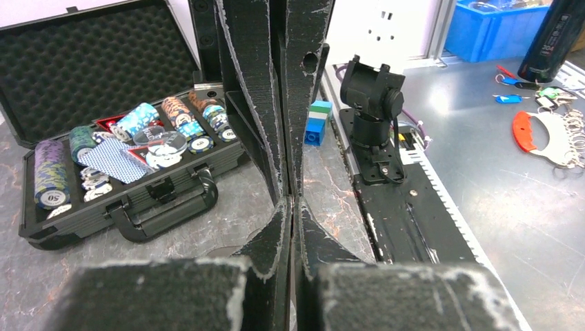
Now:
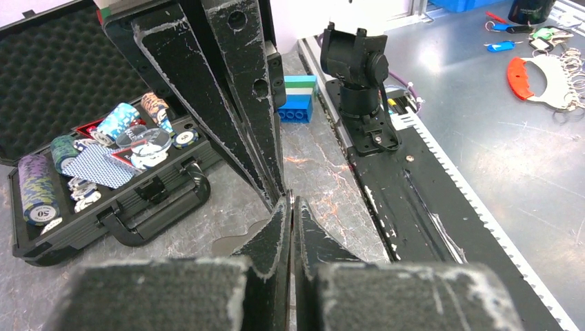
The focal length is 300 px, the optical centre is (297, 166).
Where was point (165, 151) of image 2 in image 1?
[180, 154]
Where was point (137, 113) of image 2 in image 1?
[157, 114]
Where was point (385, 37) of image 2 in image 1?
[403, 76]
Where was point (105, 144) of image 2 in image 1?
[122, 139]
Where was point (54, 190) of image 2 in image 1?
[67, 177]
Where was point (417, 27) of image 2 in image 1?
[430, 70]
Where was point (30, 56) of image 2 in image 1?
[64, 48]
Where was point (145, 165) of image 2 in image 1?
[158, 165]
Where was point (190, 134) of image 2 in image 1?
[206, 141]
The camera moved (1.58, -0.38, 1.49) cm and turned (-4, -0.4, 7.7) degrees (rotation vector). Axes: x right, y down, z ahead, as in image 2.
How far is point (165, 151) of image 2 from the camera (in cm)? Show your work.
Match in image 1: (180, 154)
Lens distortion: small
With the camera's turn undone = (180, 154) rotated by (4, 0.4, -7.7) degrees = (180, 149)
Parallax in x = 180 - 165 = 15 px
Pixels from centre = 180 - 297 = -117 px
Depth = (focal length * move right - pixels from centre * move ahead) / parallax = (300 * 1.58 - (-117) * 1.49) / 15 = (474 - (-174.33)) / 15 = 648.33 / 15 = 43.2 cm
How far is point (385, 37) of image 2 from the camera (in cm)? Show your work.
Match in image 1: (403, 76)
Lens distortion: small
With the camera's turn undone = (403, 76) rotated by (4, 0.4, -7.7) degrees = (393, 38)
Parallax in x = 393 - 385 = 8 px, too small to triangulate
Depth ≈ 39.1 cm
